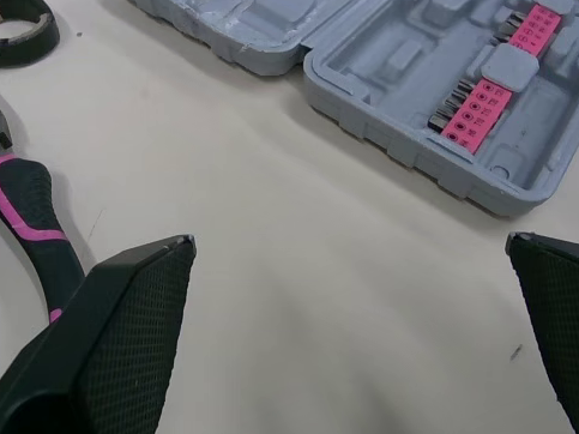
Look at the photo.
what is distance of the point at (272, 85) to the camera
22.0 centimetres
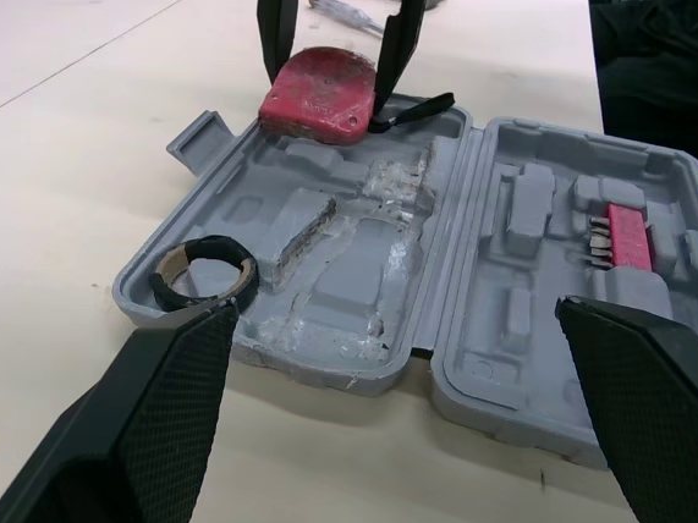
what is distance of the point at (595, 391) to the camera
8.6 centimetres
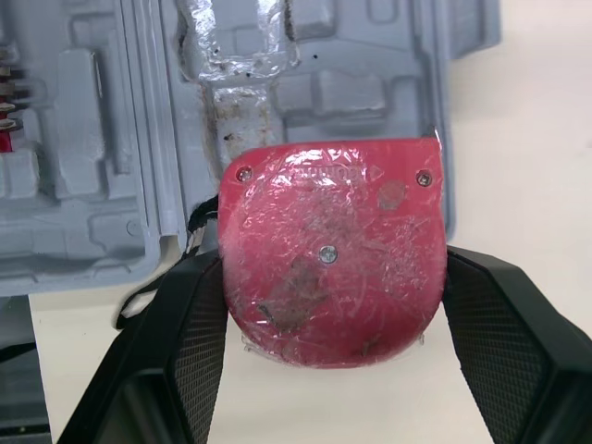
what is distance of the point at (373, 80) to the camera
15.9 centimetres
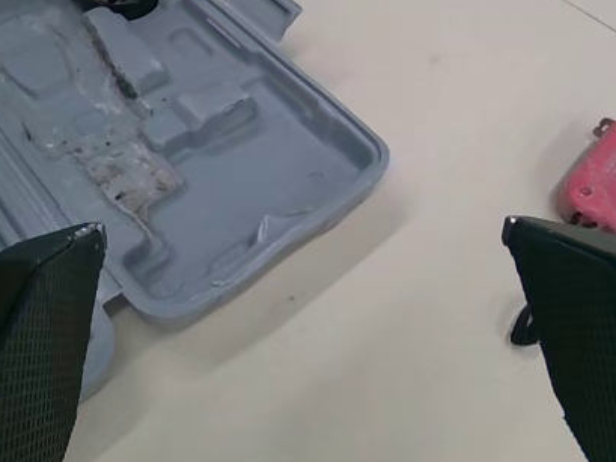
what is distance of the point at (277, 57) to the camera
26.6 centimetres
